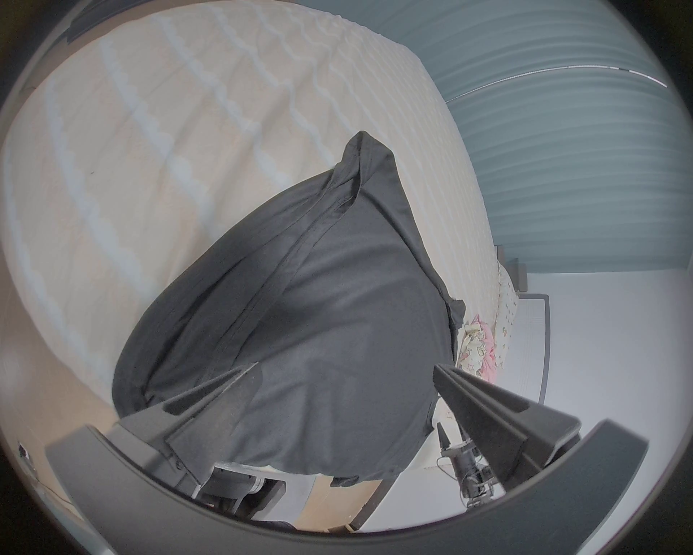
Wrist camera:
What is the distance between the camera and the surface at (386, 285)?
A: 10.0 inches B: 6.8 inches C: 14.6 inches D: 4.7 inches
A: 10.0 inches
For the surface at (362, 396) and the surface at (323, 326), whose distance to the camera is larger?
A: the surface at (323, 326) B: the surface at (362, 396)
B: the surface at (362, 396)
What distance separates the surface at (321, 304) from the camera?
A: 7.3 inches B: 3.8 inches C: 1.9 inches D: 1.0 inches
A: 7.3 inches
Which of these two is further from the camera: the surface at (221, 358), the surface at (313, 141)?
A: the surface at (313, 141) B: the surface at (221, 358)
A: the surface at (313, 141)
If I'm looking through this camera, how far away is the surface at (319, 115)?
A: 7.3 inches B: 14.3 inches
A: 7.3 inches
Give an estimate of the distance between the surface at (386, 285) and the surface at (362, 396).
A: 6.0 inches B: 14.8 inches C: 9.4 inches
A: 6.0 inches
